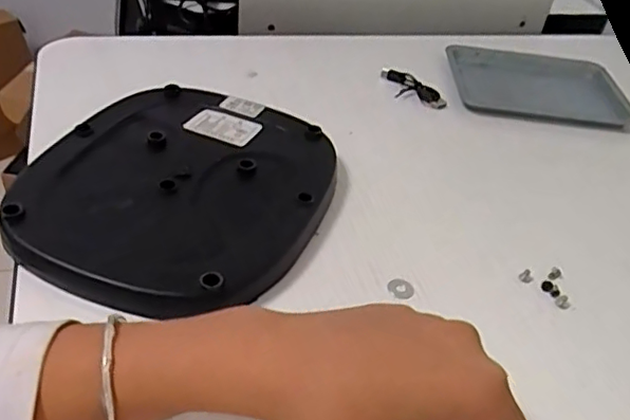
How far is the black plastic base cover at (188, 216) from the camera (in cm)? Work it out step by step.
Opposite edges: (0, 201), (332, 201)
Real span ≈ 22.1 cm
Span in pixels = 332 − 0 = 332 px
Focal length ≈ 600 px
Depth = focal length × real span ÷ span in pixels = 600 × 22.1 ÷ 332 = 39.9 cm
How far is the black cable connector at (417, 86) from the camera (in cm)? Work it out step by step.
Opposite edges: (381, 76), (441, 96)
Real span ≈ 5.9 cm
Span in pixels = √((441 − 381)² + (96 − 76)²) = 63 px
Depth = focal length × real span ÷ span in pixels = 600 × 5.9 ÷ 63 = 56.2 cm
